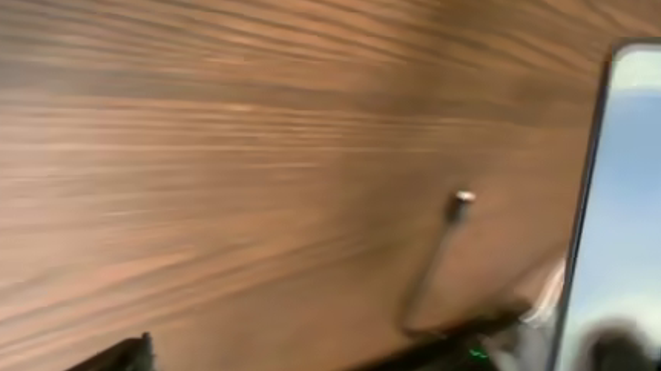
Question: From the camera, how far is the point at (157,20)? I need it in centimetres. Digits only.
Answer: 16

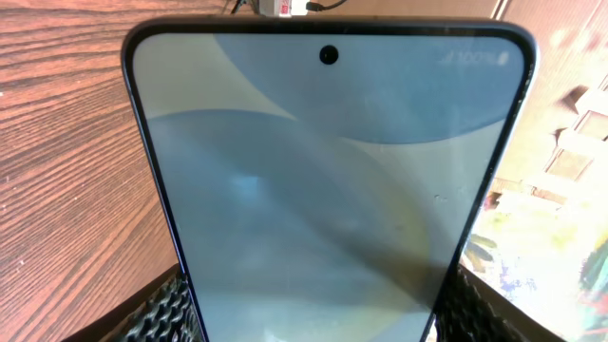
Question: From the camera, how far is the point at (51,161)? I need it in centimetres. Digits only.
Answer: 17

